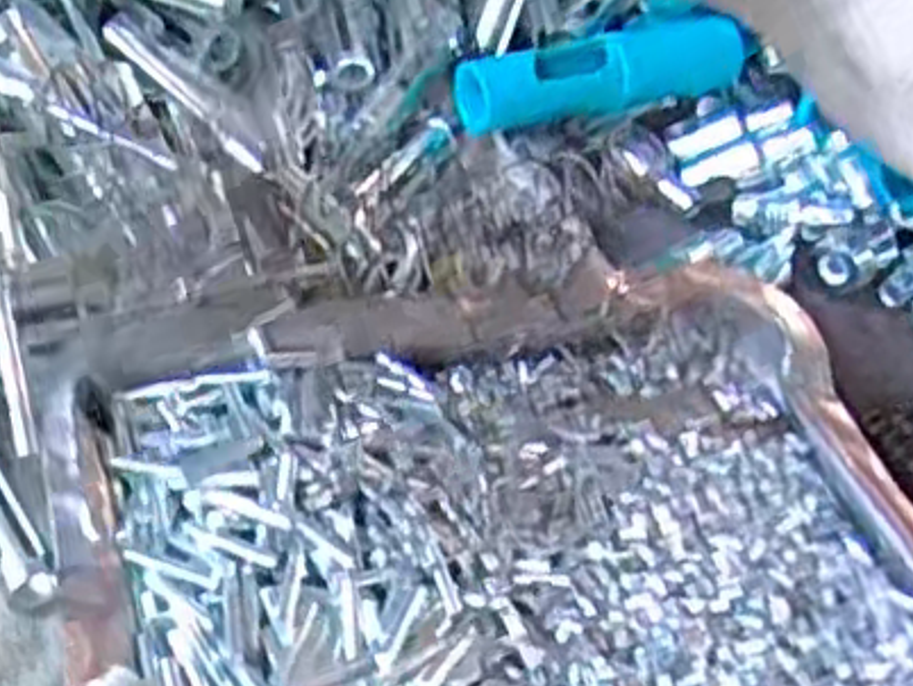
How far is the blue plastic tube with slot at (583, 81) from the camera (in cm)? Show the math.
Edges: (454, 108), (751, 42)
Actual span ≈ 12.6 cm
Apparent span = sqrt((751 - 454)^2 + (108 - 42)^2) = 304 px
Focal length ≈ 1300 px
Depth = focal length * actual span / apparent span = 1300 * 12.6 / 304 = 53.9 cm
